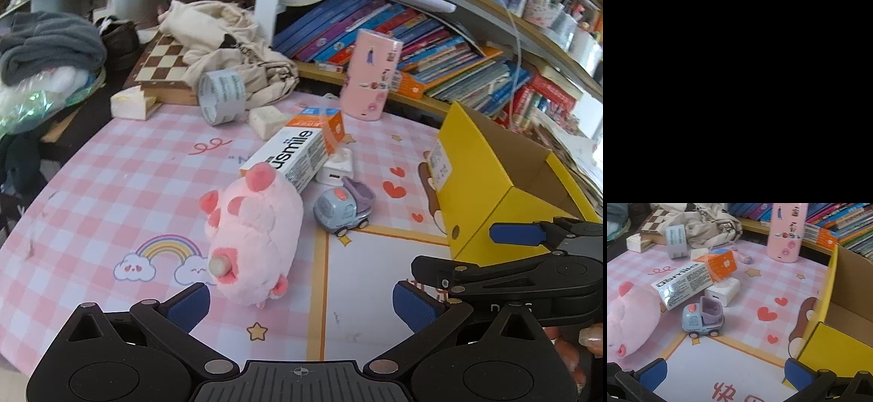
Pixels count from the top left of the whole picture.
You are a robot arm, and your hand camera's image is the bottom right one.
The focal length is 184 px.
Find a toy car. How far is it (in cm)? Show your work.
Pixel: (703, 320)
Opposite edges: (681, 318), (723, 315)
Apparent size = √((723 - 681)² + (318 - 315)²) = 42 px
Real size ≈ 5.9 cm
Depth = focal length · real size / apparent size = 184 · 5.9 / 42 = 25.8 cm
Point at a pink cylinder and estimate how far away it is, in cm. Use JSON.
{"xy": [787, 229], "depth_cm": 36.3}
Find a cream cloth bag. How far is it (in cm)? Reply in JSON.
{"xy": [696, 207], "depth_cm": 43.4}
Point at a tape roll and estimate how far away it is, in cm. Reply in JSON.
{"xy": [675, 242], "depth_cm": 38.1}
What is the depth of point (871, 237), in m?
0.366
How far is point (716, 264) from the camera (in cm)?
29.8
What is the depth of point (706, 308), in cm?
25.6
